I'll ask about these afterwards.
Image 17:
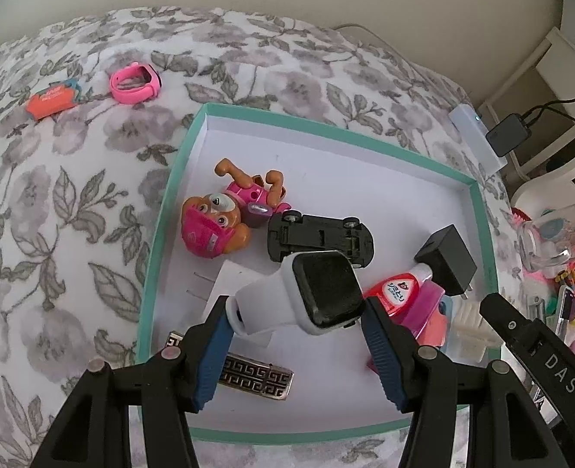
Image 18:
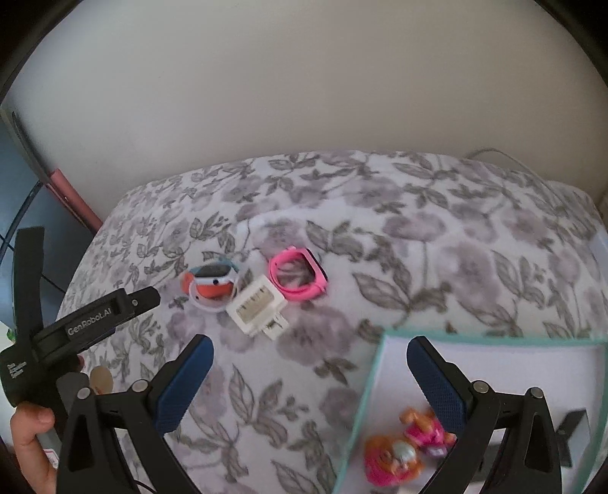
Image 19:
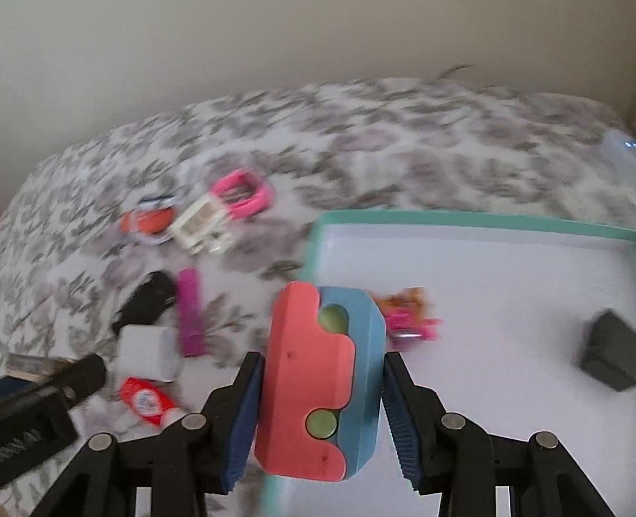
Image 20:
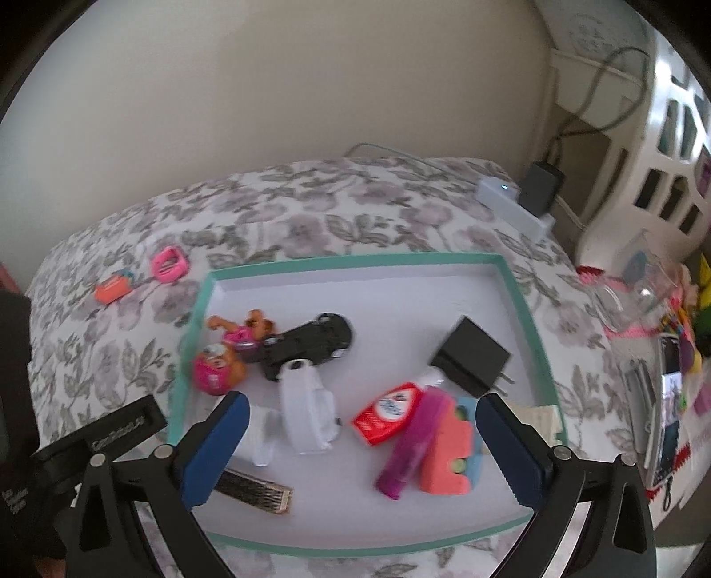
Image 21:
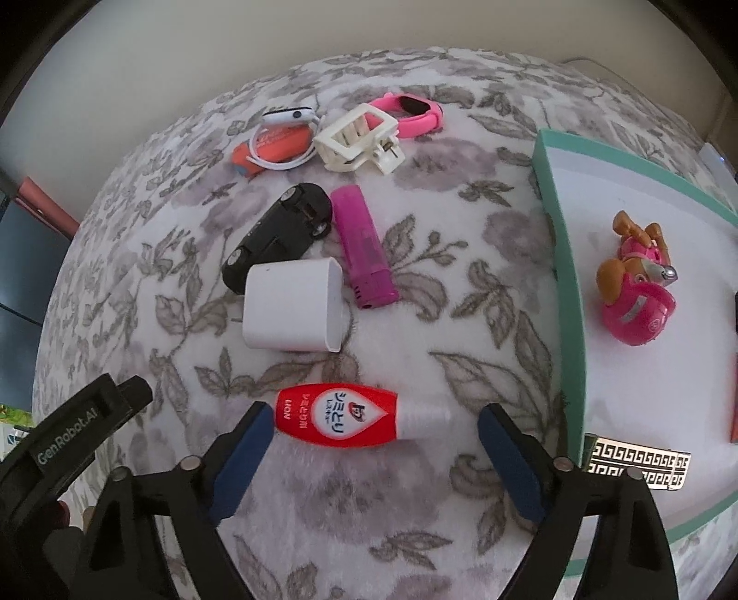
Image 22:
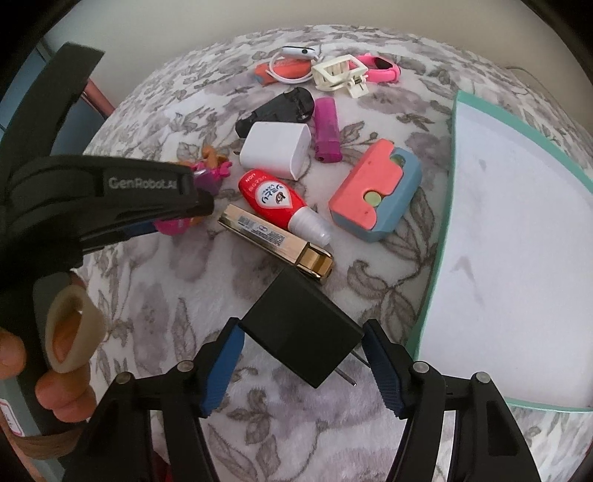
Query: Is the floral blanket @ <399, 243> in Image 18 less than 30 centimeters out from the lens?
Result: Yes
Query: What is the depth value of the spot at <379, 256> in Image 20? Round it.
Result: 24 centimeters
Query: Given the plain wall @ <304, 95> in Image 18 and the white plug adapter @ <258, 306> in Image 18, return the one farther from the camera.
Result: The plain wall
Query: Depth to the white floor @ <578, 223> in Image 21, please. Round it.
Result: 13 centimeters
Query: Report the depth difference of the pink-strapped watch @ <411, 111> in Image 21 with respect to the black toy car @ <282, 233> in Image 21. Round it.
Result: 4 centimeters
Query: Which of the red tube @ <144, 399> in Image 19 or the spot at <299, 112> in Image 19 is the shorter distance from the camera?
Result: The red tube @ <144, 399> in Image 19
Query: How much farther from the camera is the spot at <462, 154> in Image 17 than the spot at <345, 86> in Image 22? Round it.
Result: 11 centimeters
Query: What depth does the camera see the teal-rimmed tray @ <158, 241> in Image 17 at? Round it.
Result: 15 centimeters
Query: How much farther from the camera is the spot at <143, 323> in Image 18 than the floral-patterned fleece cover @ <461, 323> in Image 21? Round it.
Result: 14 centimeters
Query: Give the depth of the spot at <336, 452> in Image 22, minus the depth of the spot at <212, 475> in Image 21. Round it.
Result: 4 centimeters
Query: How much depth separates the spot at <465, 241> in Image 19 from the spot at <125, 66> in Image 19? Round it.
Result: 20 centimeters
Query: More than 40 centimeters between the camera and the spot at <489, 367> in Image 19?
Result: No
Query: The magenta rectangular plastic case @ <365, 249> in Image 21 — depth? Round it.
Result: 14 centimeters
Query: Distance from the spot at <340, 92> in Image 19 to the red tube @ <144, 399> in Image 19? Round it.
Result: 42 centimeters
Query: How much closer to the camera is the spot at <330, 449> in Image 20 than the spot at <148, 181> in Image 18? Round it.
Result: 39 centimeters
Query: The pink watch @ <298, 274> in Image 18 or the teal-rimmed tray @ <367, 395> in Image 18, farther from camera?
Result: The pink watch
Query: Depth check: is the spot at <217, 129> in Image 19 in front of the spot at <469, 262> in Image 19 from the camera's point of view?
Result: No
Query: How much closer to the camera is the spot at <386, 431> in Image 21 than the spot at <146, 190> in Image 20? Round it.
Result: 31 centimeters
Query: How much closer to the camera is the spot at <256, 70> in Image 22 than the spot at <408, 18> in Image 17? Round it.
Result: 11 centimeters
